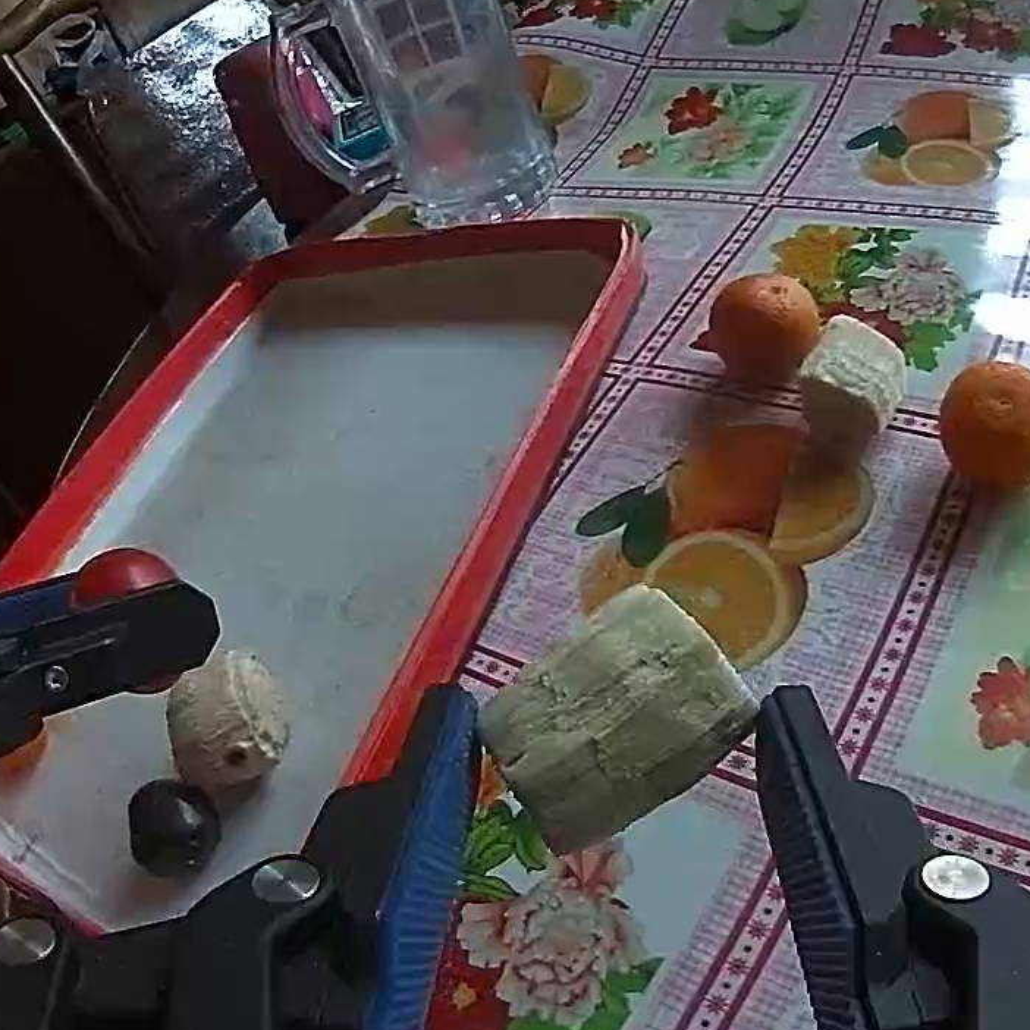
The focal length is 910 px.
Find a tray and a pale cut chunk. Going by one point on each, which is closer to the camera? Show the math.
Tray: at (590, 363), depth ≈ 29.9 cm
Pale cut chunk: at (619, 729), depth ≈ 11.5 cm
Comparison: 11.5 < 29.9
Closer: pale cut chunk
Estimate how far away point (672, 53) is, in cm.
49.9
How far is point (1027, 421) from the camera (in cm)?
22.3
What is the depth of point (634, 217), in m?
0.41
